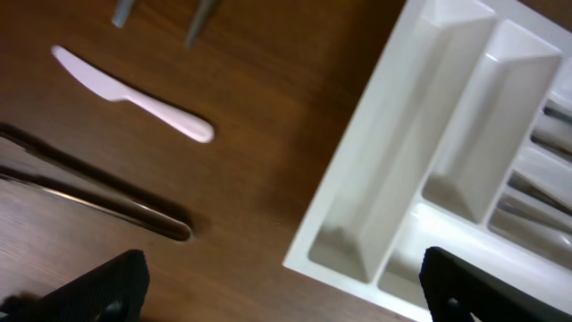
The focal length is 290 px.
<question>How far ahead, along the approach direction, is the white plastic knife from the gripper fingers? Tell me briefly.</question>
<answer>22.2 cm ahead.</answer>
<question>left/right distance from the fingertips to the white plastic knife
Tell me briefly.</question>
<answer>Close to 17.5 cm left.</answer>
